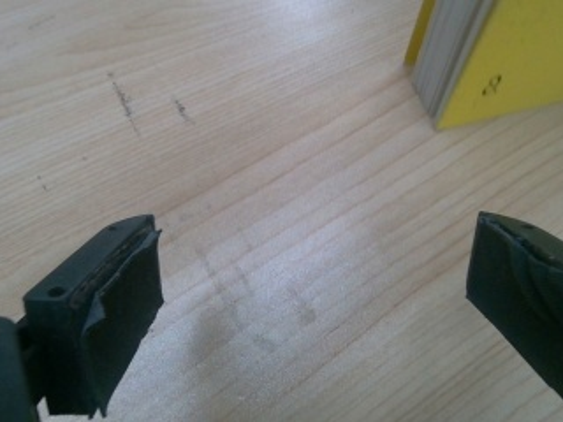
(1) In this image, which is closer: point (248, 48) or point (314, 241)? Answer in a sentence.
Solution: Point (314, 241) is closer.
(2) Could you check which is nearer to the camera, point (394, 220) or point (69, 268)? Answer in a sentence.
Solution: It looks like point (69, 268) is nearer.
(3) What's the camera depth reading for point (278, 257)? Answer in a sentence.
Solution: Its depth is about 138 mm.
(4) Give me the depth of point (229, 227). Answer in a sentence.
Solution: It's roughly 143 mm from the lens.
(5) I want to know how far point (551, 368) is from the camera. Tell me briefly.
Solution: Roughly 71 mm.
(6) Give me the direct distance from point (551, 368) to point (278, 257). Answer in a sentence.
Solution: That's roughly 85 mm.
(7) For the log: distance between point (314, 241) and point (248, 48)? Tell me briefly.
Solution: About 102 mm, straight-line.
